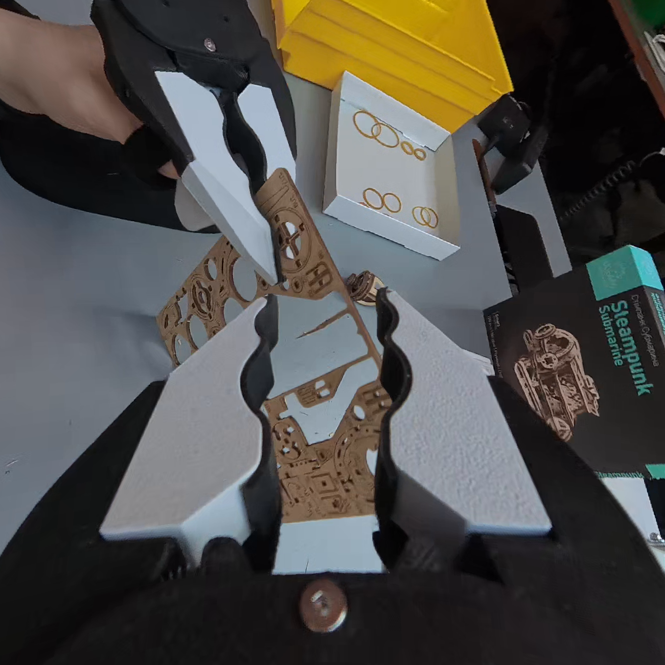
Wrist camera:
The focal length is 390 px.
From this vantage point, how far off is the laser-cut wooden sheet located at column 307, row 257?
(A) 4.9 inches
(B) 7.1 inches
(B) 7.1 inches
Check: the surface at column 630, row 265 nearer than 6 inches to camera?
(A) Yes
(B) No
(B) No
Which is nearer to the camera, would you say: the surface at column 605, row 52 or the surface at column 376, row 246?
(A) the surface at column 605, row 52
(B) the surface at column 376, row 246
(B) the surface at column 376, row 246
